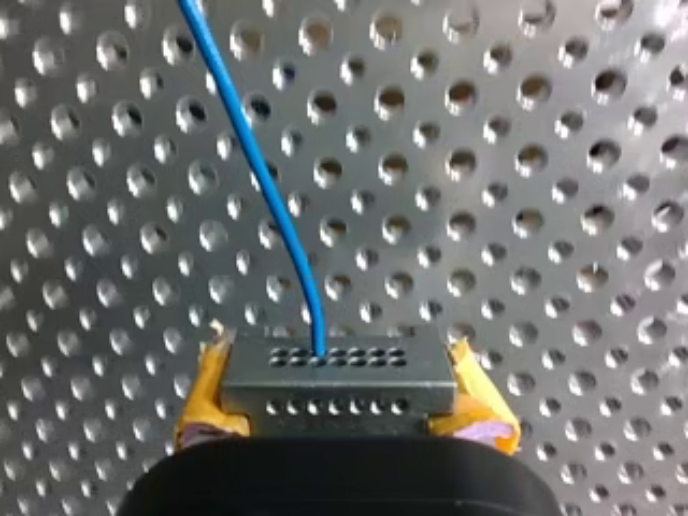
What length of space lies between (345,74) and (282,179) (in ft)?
0.122

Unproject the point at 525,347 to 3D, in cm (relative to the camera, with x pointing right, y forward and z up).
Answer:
(6.1, 22.0, -3.0)

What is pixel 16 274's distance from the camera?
0.225 metres

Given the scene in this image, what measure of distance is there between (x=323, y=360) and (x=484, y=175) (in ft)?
0.327

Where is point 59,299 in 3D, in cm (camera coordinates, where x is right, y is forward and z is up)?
(-10.1, 22.7, -1.5)

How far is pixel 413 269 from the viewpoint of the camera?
0.211 m

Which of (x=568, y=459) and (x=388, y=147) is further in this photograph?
(x=568, y=459)

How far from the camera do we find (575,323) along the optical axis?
0.215 meters

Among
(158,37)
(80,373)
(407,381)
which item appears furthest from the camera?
(80,373)

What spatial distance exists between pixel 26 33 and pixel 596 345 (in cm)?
20.2

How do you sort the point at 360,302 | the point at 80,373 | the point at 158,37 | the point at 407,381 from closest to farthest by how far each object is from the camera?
1. the point at 407,381
2. the point at 158,37
3. the point at 360,302
4. the point at 80,373

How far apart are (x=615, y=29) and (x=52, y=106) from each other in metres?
0.164

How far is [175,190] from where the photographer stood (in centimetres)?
20.6

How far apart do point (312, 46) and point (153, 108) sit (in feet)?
0.171

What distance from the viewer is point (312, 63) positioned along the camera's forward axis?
187 mm

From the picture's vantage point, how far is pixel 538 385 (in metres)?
0.226

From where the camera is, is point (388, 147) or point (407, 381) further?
point (388, 147)

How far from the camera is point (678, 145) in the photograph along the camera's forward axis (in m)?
0.194

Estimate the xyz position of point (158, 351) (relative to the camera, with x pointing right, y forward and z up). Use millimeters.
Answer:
(-67, 232, -34)

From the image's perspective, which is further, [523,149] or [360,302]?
[360,302]

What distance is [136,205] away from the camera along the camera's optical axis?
210mm

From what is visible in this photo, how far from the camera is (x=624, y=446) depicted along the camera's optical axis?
233 mm

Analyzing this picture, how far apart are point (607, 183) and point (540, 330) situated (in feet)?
0.171
